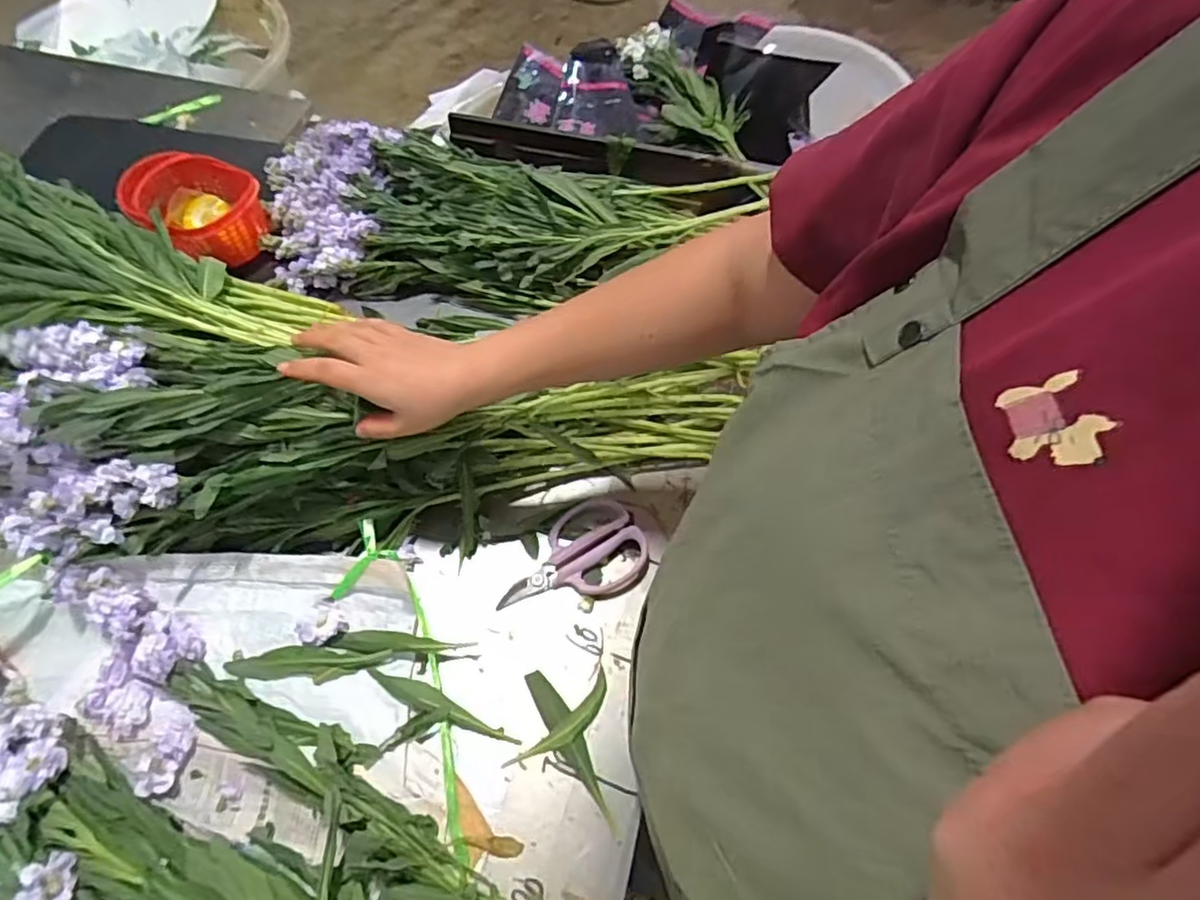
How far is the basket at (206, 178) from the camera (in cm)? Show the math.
Opposite edges: (121, 174), (268, 231)
True size ~ 22.3 cm
Apparent size = sqrt((268 - 121)**2 + (231 - 174)**2) = 158 px
Focal length ~ 630 px
Distance = focal length * true size / apparent size = 630 * 22.3 / 158 = 88.9 cm
